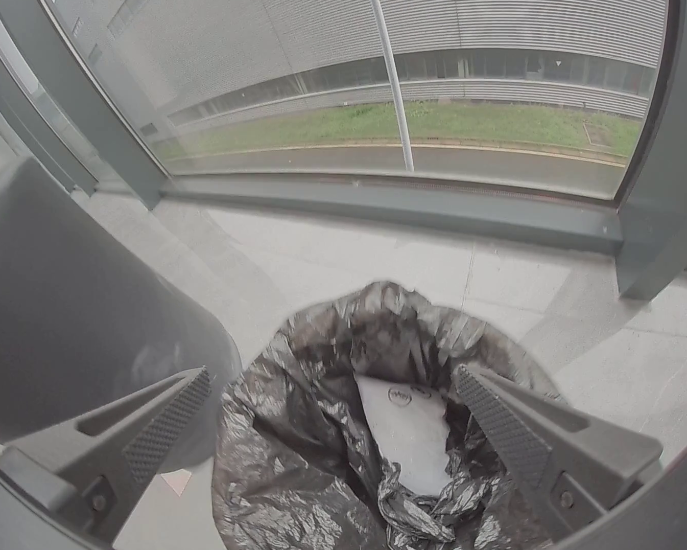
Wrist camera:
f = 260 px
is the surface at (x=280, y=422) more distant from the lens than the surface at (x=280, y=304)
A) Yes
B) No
B

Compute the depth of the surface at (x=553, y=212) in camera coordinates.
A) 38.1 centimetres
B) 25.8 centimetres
A

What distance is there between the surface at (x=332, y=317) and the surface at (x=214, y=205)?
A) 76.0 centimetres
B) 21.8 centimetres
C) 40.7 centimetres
A

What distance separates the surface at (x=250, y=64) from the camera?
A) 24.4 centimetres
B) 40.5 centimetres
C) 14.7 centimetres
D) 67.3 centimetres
B

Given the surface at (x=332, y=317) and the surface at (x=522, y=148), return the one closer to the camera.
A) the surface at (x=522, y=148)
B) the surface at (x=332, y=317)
B

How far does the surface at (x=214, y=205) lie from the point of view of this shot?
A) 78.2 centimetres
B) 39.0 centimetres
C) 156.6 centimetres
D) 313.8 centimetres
A

